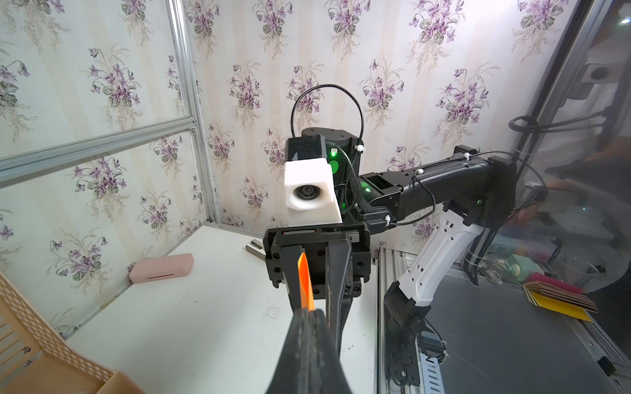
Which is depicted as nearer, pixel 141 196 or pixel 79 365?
pixel 79 365

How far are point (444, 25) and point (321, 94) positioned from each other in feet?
1.155

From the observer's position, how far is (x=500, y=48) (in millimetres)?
538

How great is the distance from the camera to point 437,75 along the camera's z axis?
1.961 ft

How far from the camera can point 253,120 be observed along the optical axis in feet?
2.606

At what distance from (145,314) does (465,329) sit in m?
0.842

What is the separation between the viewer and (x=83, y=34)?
19.99 inches

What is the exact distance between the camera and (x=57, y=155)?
47.3 centimetres

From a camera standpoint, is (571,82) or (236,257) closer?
(571,82)

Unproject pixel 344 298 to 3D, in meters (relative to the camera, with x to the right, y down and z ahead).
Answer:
(0.029, 0.085, 0.192)

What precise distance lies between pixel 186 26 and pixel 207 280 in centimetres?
77.0

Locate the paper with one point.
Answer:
[305,283]

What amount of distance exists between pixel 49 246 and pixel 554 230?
137.1cm

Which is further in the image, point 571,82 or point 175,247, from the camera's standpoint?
point 175,247

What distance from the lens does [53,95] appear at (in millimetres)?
475

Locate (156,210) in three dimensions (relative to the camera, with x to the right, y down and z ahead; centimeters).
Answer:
(-52.4, 5.1, 74.6)

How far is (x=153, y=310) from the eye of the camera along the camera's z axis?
0.590 metres

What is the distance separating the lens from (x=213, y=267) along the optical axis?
0.724 m
